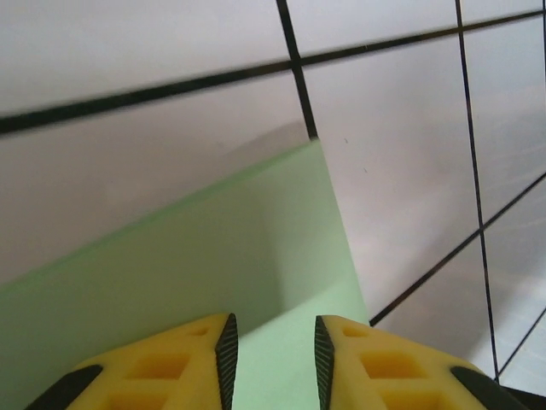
[request] camera to the spot at pixel (449,220) longer than camera to the spot at pixel (203,340)? Answer yes or no.
[reply] Yes
[request] Order the spot at pixel (370,191) and the spot at pixel (460,53) by distance to the camera: which is closest?
[reply] The spot at pixel (370,191)
[request] Find the distance between the spot at pixel (69,137) and the spot at pixel (460,53). Use metres.
[reply] 0.163 meters
[request] The spot at pixel (391,241) from the spot at pixel (481,144), distance? Use metres.
[reply] 0.083 meters
[request] Which is at a greater distance from the camera, the spot at pixel (391,241) or the spot at pixel (69,137)?
[reply] The spot at pixel (391,241)
[request] Where along the depth axis is the spot at pixel (481,144), counting from the camera? Use metres.
[reply] 0.172 meters
